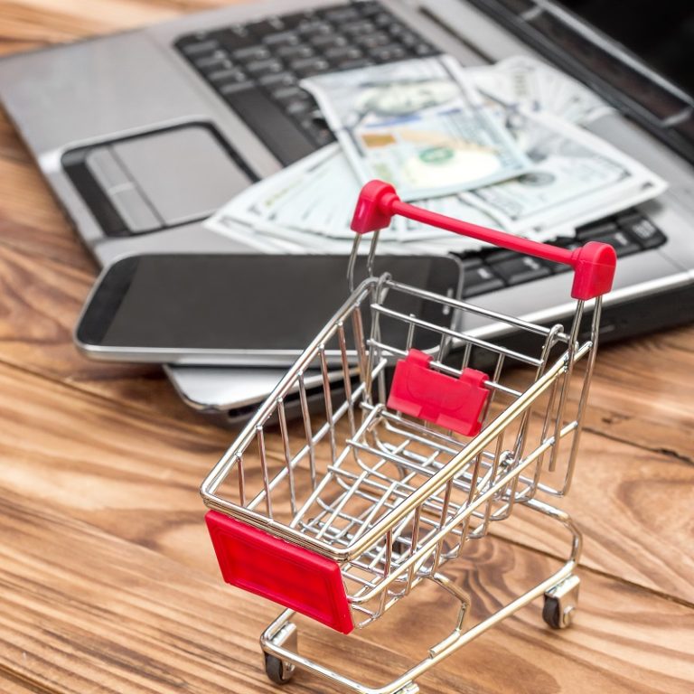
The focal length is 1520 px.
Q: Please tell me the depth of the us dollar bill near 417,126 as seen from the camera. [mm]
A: 557
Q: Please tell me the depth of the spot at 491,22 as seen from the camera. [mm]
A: 629
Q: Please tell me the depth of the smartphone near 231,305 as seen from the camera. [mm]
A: 473
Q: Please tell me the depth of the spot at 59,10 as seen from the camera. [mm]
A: 699
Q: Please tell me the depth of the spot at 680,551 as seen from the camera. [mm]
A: 431
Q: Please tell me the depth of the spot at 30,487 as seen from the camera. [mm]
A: 452
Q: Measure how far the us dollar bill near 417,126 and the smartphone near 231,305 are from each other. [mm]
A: 125
